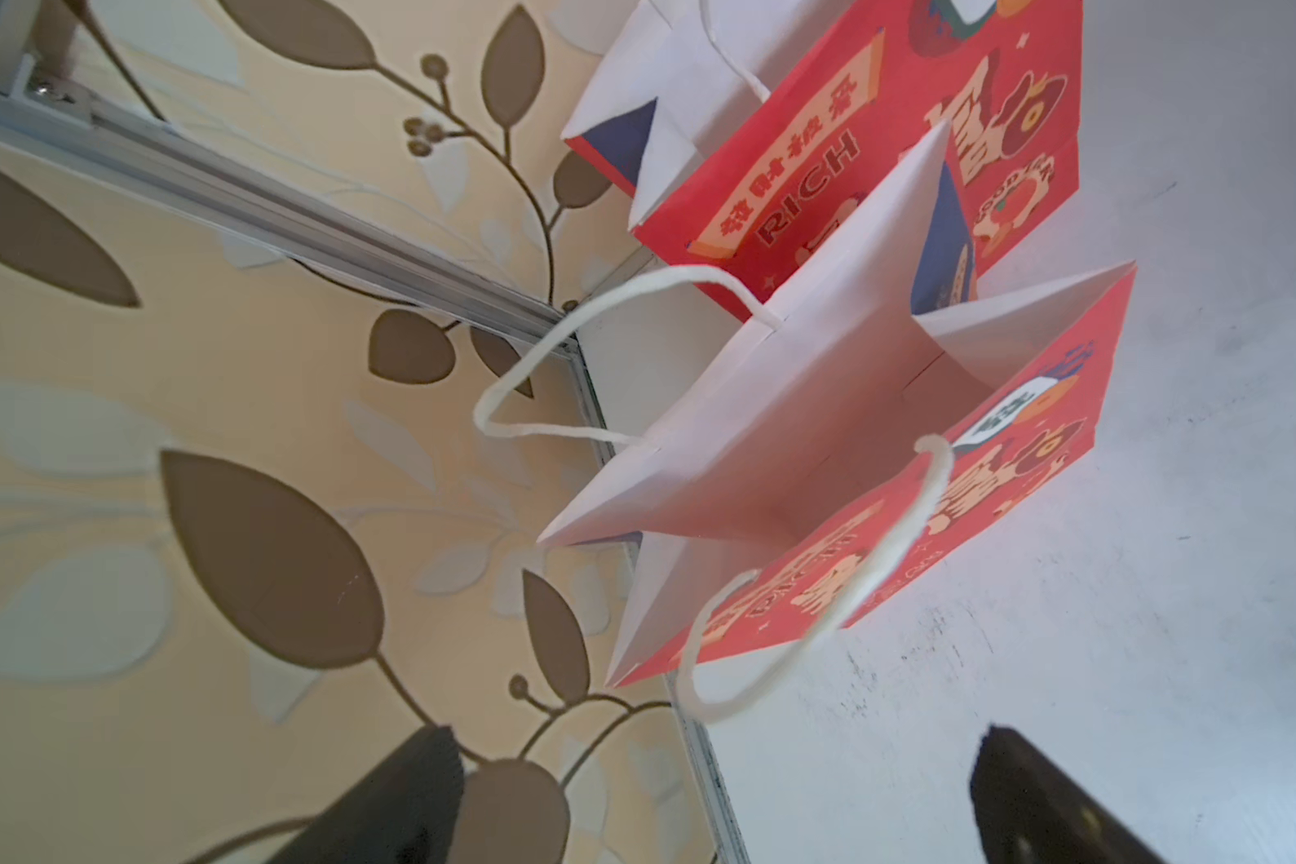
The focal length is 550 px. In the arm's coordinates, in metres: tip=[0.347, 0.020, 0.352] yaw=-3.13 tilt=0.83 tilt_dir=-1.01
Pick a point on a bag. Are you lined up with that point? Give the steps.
Bag: pixel (956, 42)
Going straight down, the gripper lands at: (960, 615)
Gap right in the image: about 0.045 m
Gap up in the image: about 0.235 m
Image right, in the arm's axes = (cos(yaw), sin(yaw)) = (cos(-3.13), sin(-3.13)) = (-1.000, -0.012)
Image up, in the arm's axes = (-sin(yaw), cos(yaw)) = (0.012, -1.000)
Move = gap right * image right + gap up * image up = 0.045 * (-1.000, -0.012) + 0.235 * (0.012, -1.000) = (-0.042, -0.236) m
Target = tip + move = (0.347, 0.020) + (-0.042, -0.236) = (0.305, -0.216) m
Distance to move = sqrt((-0.042)^2 + (-0.236)^2) = 0.240 m
Lined up (within 0.02 m)? 0.240 >= 0.02, so no
